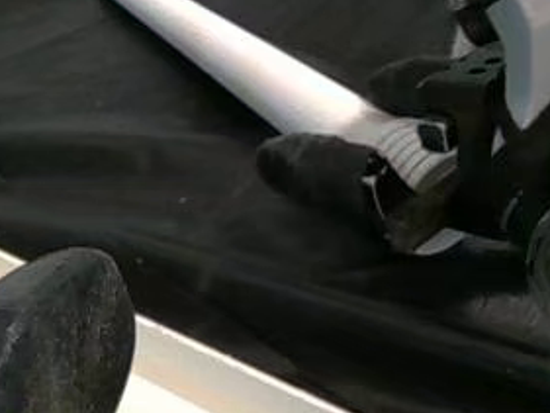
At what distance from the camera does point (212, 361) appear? about 23.8 centimeters
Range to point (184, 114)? about 39.4 centimeters
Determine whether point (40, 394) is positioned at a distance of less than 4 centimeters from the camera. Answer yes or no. no
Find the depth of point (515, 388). about 24.7 centimeters
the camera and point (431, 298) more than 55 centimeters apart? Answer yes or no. no
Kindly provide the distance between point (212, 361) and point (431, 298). about 8.4 centimeters
